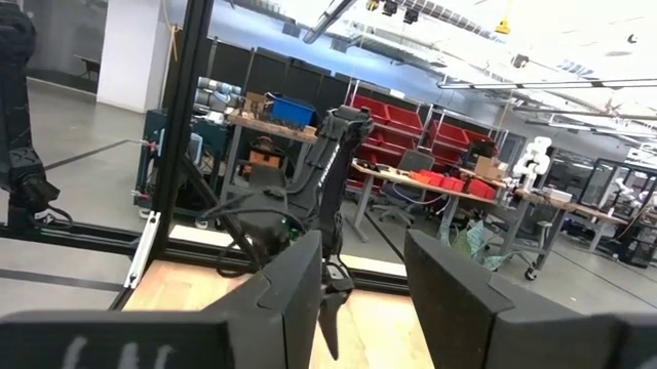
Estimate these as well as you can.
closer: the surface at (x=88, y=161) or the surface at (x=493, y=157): The surface at (x=88, y=161)
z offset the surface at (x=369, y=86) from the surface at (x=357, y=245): 1.42 m
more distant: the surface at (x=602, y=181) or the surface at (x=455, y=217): The surface at (x=602, y=181)
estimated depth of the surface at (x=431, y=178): 3.41 m
